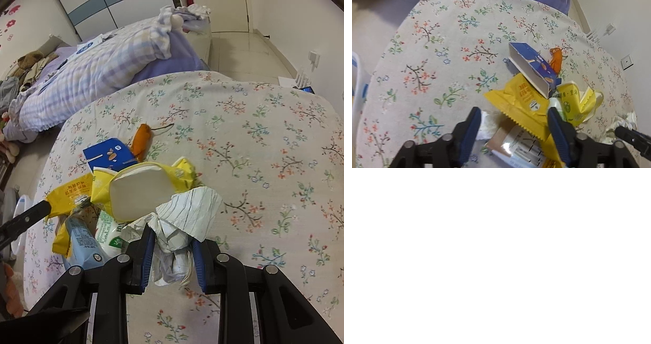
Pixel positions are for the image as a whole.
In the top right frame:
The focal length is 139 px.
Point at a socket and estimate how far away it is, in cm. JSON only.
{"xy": [627, 62], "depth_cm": 69.5}
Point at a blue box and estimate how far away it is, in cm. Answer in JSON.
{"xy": [533, 71], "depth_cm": 20.1}
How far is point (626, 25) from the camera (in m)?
0.780
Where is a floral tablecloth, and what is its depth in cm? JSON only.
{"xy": [441, 60], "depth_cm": 18.7}
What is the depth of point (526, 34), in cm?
28.6
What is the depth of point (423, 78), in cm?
16.3
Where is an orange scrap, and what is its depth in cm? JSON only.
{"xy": [556, 60], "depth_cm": 25.9}
